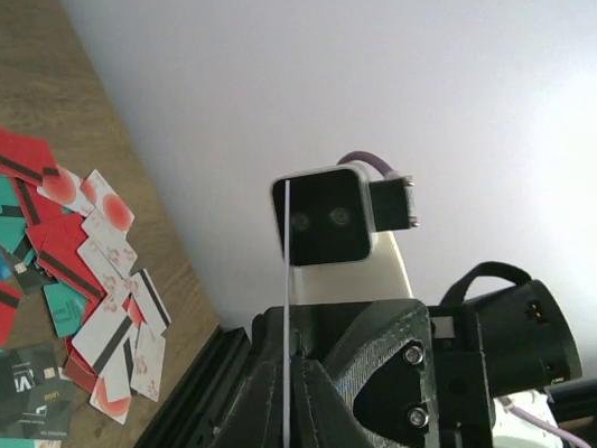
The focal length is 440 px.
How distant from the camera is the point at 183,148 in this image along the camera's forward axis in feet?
2.392

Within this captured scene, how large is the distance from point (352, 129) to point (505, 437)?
1.507 ft

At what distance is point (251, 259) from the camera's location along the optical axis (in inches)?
29.94

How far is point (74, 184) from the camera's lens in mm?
529

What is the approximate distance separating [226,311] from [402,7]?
1.869 feet

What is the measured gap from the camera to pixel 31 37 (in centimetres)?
55.6

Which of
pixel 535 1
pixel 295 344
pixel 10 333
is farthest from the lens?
pixel 535 1

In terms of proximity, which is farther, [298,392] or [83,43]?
[83,43]

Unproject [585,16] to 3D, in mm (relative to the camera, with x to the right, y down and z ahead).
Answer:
(381, -276, 589)

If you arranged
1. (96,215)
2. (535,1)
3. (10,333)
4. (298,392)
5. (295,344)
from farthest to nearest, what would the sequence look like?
(535,1) > (96,215) > (10,333) > (295,344) > (298,392)

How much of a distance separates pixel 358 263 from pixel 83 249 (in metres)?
0.406

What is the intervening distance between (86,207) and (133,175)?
0.451ft

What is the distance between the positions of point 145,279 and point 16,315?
20.1 centimetres

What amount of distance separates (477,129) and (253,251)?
0.403 m

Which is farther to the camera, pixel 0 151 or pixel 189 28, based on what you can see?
pixel 189 28

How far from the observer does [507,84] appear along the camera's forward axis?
2.056 ft

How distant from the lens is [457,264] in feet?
2.328

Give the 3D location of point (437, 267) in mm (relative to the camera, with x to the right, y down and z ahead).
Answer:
(224, 70, 715)

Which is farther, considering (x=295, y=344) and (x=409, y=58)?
(x=409, y=58)

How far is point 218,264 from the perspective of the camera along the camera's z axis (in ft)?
2.537

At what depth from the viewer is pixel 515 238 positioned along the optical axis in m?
0.683

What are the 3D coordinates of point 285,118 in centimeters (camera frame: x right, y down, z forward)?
(-2.1, -16.6, 69.1)

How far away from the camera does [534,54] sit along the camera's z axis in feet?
2.004
